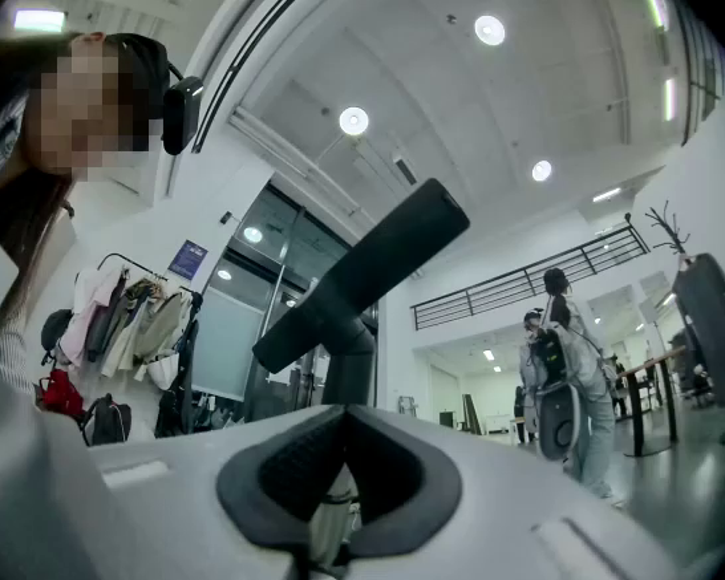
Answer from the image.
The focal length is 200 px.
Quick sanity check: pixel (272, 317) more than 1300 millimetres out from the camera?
yes
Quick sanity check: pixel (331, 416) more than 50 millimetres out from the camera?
yes
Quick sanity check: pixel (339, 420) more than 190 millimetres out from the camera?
no
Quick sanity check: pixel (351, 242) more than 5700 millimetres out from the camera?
no
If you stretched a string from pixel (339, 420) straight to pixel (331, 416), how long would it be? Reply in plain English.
From pixel (339, 420) to pixel (331, 416) it is 0.6 centimetres.
